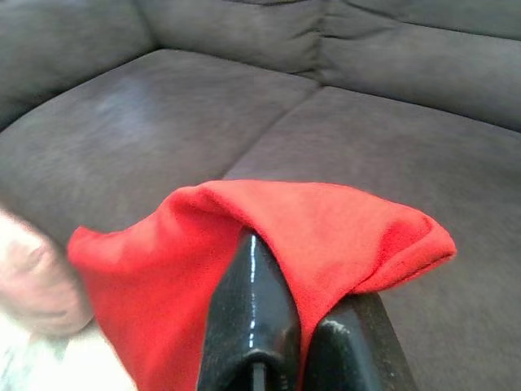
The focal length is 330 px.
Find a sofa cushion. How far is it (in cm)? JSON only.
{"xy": [80, 148], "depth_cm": 56.4}
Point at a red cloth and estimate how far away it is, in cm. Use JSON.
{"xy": [340, 240], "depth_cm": 6.7}
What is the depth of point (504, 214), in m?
0.39
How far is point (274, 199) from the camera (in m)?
0.08
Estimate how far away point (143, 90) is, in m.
0.71
